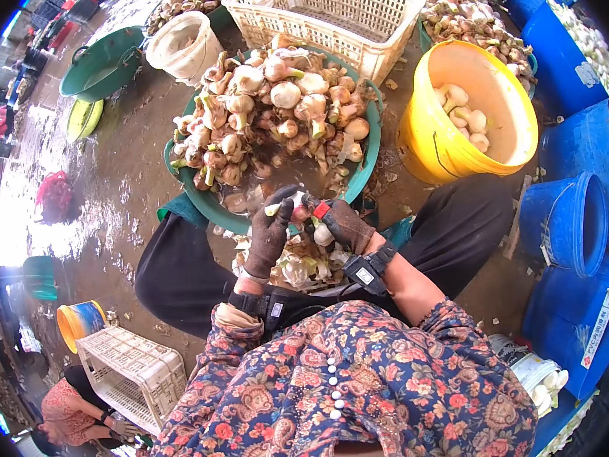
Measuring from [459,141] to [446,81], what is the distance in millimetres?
278

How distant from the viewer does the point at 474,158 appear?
32.7 centimetres

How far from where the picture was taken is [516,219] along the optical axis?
48.6 cm

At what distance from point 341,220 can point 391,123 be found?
489 millimetres

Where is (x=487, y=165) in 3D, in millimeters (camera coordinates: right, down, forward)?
(337, -117, 325)

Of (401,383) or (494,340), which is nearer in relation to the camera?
(401,383)

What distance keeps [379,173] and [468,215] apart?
367mm

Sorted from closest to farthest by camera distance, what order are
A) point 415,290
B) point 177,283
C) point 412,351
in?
point 412,351 < point 415,290 < point 177,283

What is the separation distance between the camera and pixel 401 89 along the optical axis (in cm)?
64.9

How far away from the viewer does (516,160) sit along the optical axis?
0.335 m

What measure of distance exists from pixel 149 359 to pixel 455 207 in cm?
113.9

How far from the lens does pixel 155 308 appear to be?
1.194 feet

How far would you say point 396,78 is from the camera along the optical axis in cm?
64.7

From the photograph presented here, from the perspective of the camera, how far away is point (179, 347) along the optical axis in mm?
831

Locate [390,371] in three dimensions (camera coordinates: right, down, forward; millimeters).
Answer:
(75, 123, 165)

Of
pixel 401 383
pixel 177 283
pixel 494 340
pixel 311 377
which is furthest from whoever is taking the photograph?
pixel 494 340

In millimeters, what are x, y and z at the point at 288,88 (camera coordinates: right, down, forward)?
(-31, -275, 402)

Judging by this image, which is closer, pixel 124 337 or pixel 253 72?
pixel 253 72

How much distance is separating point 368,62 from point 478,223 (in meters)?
0.461

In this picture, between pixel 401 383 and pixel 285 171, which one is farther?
pixel 285 171

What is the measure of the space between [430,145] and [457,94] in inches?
8.46

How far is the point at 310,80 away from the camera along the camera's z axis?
1.435 feet

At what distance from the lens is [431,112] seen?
0.344 metres
